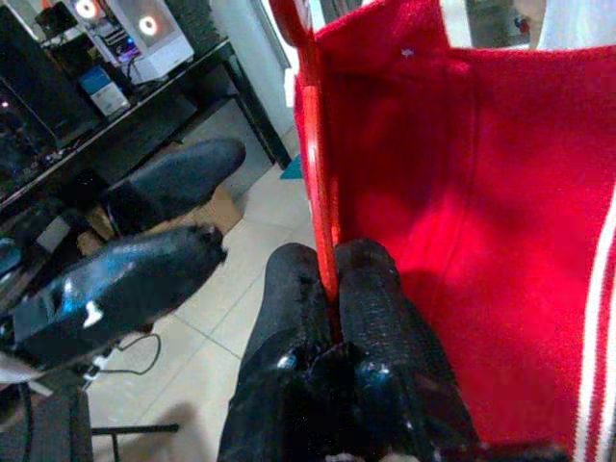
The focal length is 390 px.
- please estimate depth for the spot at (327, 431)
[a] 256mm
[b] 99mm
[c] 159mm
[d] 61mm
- [d]
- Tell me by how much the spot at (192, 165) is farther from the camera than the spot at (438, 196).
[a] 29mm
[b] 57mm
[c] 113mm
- [b]
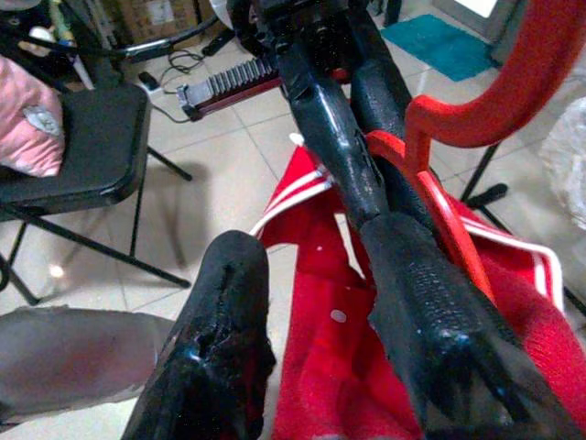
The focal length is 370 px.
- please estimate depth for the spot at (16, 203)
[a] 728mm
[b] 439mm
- [a]
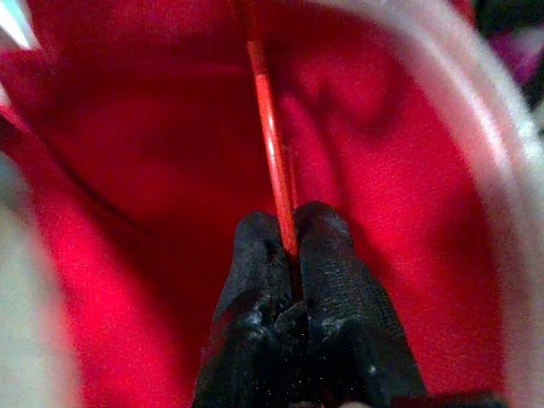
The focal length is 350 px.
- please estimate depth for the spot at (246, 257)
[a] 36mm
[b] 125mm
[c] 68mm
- [c]
